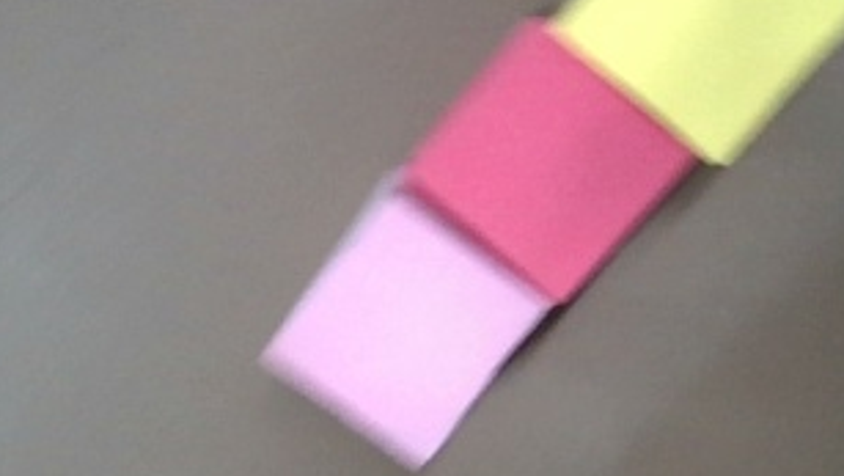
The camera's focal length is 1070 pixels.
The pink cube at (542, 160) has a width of sixty-two millimetres.
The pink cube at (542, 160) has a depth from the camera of three hundred eight millimetres.
